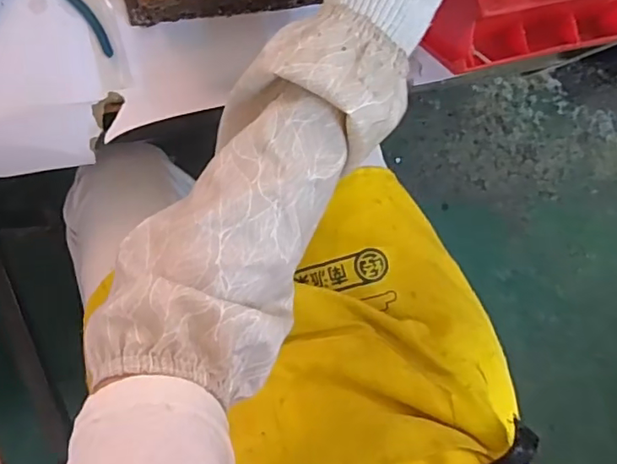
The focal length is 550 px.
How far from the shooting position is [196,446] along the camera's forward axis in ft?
0.832

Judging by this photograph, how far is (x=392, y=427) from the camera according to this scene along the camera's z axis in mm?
454

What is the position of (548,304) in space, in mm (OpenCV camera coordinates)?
(549, 159, 1395)

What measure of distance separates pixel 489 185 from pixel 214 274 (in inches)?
46.29

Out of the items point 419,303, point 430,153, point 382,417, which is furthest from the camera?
point 430,153

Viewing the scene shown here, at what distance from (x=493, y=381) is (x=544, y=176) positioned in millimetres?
966

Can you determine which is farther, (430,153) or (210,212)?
(430,153)

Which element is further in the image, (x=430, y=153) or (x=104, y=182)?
(x=430, y=153)

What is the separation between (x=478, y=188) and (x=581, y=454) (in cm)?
63.5

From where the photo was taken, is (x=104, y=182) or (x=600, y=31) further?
(x=104, y=182)

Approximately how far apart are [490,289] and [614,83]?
1.908 feet

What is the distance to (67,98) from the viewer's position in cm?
45.5

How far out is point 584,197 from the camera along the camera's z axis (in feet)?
4.604

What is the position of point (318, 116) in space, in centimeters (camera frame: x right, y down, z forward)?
(0.5, -6.6, 30.9)

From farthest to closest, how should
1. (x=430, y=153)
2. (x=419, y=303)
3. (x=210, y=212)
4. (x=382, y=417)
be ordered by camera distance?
(x=430, y=153) → (x=419, y=303) → (x=382, y=417) → (x=210, y=212)

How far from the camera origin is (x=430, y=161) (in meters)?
1.331

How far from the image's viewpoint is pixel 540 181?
1383 millimetres

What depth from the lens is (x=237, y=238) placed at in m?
0.294

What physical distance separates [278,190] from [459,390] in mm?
277

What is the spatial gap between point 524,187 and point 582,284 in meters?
0.264

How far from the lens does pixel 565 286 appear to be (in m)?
1.399

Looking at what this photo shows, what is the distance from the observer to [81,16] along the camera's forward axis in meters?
0.451

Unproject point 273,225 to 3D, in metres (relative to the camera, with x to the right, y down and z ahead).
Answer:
(-0.021, -0.005, 0.304)
